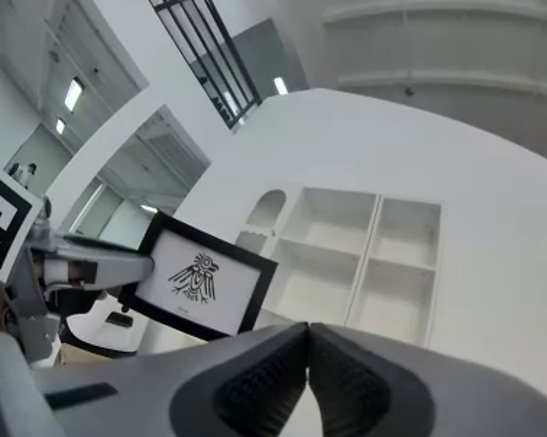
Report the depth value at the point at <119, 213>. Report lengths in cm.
Looks like 537.7 centimeters.

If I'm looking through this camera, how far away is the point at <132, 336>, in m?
Its depth is about 1.147 meters.

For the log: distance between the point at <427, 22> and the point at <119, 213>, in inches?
Approximately 321.4 inches.

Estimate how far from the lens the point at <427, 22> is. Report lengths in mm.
Close to 2489 millimeters.

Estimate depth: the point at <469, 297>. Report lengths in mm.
Somewhere near 690 millimeters.

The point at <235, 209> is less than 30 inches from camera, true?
no

